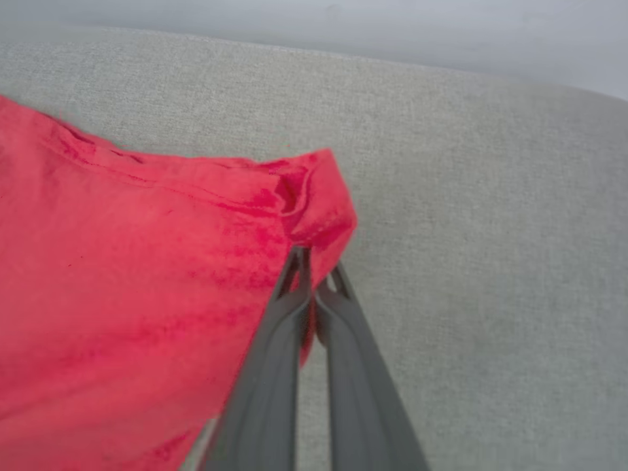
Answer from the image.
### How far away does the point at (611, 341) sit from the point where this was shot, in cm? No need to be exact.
21cm.

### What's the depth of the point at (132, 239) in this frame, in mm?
189mm.

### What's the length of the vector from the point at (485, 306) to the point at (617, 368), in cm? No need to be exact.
10cm.

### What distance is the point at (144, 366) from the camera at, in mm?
169mm.

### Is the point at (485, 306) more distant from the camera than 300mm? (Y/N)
N.

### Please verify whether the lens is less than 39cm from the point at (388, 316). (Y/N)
Y.

